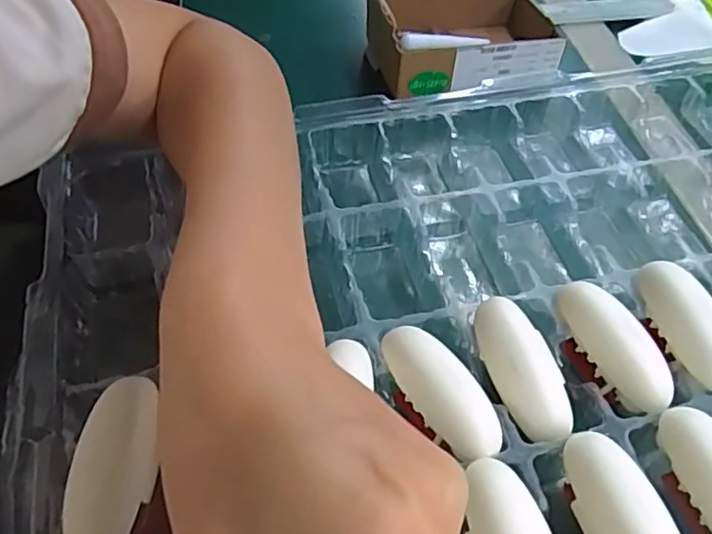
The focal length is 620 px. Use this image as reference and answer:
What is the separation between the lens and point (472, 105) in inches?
15.10

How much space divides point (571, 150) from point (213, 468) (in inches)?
13.76

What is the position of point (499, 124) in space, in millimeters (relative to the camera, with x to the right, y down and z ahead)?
(92, -91, 392)

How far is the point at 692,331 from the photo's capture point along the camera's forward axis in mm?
275

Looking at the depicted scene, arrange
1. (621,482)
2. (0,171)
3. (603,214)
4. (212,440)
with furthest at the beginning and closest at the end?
(603,214), (0,171), (621,482), (212,440)

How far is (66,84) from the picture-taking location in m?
0.24

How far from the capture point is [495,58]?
41.0cm

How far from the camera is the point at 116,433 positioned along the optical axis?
9.64 inches

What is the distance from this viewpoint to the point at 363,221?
33.2 cm

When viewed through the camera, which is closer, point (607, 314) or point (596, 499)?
point (596, 499)

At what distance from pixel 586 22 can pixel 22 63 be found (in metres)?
0.44

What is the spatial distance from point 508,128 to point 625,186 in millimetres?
81

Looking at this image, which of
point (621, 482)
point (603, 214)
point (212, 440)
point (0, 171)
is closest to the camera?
point (212, 440)

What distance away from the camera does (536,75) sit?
0.40m

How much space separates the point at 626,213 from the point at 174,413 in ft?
1.01

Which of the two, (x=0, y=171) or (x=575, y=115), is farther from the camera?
(x=575, y=115)

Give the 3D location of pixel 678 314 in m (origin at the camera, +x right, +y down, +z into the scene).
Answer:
(0.149, 0.022, 0.281)

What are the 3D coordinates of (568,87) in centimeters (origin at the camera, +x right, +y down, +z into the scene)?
(14.0, -11.8, 40.1)

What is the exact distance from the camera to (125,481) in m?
0.24

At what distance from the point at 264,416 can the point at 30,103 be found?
16.3 centimetres

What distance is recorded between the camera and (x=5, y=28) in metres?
0.22

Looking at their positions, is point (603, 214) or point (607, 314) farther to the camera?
point (603, 214)
